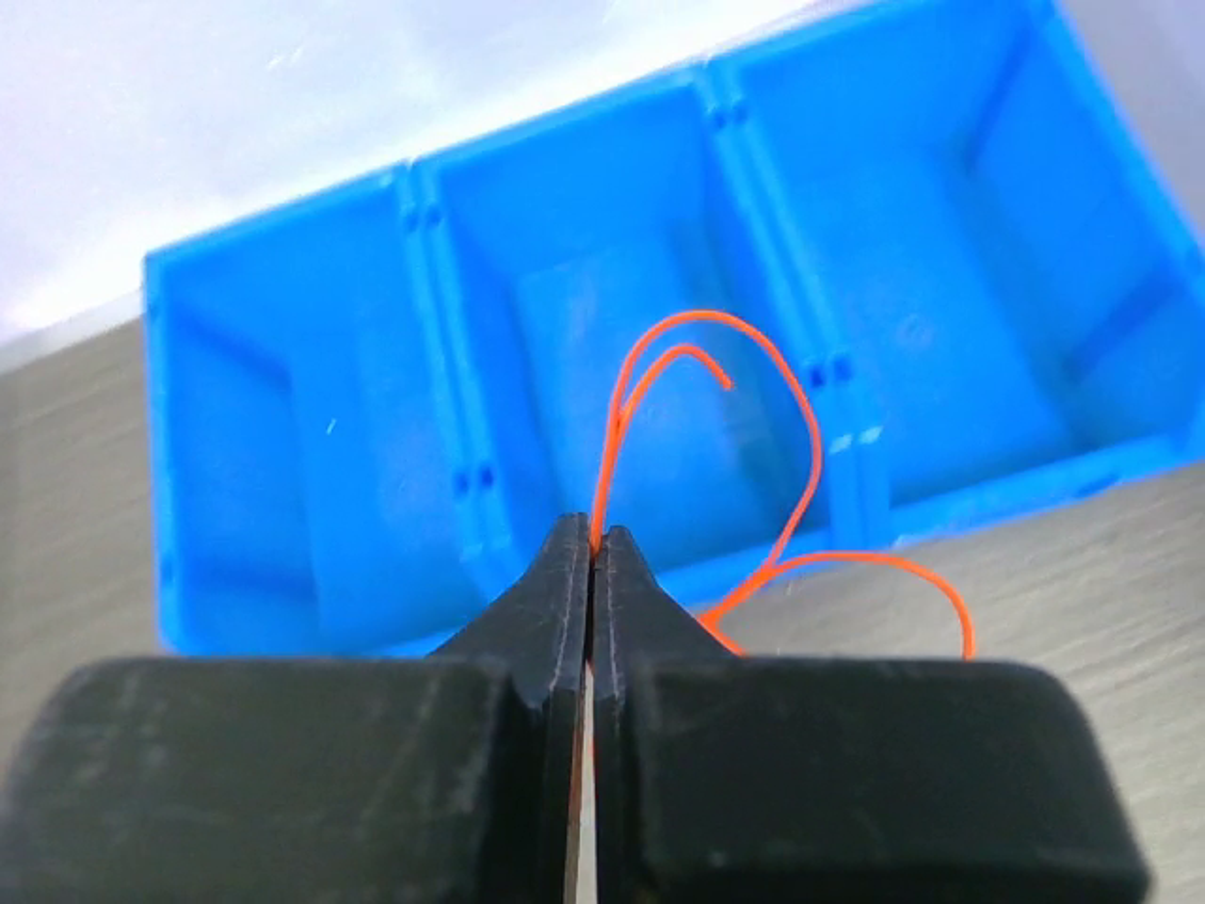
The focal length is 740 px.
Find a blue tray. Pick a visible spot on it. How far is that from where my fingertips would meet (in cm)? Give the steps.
Where the fingertips would meet: pixel (591, 540), depth ~ 14.9 cm
Blue tray: pixel (906, 183), depth ~ 42.9 cm
Forward = object depth - fingertip depth = 42.9 - 14.9 = 28.0 cm
Right of the fingertips ~ 17.9 cm
Down from the fingertips ~ -17.5 cm
Total distance = sqrt(forward**2 + right**2 + down**2) = sqrt(28.0**2 + 17.9**2 + (-17.5)**2) = 37.6 cm
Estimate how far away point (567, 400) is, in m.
0.430
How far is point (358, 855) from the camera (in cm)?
3.0
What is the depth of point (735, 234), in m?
0.355
